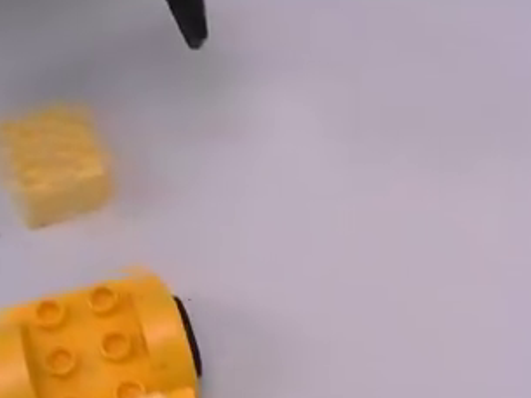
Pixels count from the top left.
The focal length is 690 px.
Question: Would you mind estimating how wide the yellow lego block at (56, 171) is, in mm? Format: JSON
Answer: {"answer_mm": 35}

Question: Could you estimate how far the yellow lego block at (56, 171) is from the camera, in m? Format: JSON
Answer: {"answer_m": 0.232}

